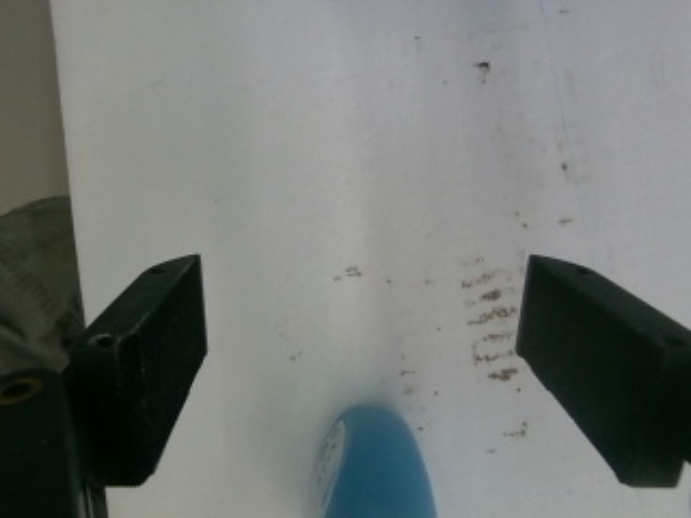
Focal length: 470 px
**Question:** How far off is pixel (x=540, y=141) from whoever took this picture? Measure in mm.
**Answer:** 279 mm

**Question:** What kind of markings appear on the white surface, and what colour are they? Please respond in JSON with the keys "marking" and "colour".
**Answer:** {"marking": "scattered smudges and specks", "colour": "brown"}

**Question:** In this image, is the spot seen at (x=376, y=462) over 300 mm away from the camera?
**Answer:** no

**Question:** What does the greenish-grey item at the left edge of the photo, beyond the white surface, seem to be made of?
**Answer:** It seems to be made of fabric.

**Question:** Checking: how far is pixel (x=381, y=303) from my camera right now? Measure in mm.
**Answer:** 274 mm

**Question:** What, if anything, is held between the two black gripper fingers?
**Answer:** Nothing; the gripper is open.

